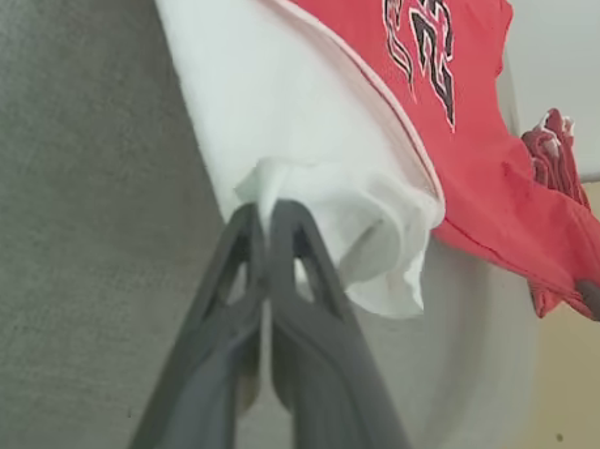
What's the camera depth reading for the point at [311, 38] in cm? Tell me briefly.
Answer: The point at [311, 38] lies at roughly 19.2 cm from the camera.
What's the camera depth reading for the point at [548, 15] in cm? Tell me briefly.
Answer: The point at [548, 15] lies at roughly 96.0 cm from the camera.
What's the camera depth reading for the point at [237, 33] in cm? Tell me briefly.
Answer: The point at [237, 33] lies at roughly 17.1 cm from the camera.
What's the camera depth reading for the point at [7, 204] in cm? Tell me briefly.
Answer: The point at [7, 204] lies at roughly 15.7 cm from the camera.
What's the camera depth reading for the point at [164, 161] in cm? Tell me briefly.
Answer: The point at [164, 161] lies at roughly 19.2 cm from the camera.
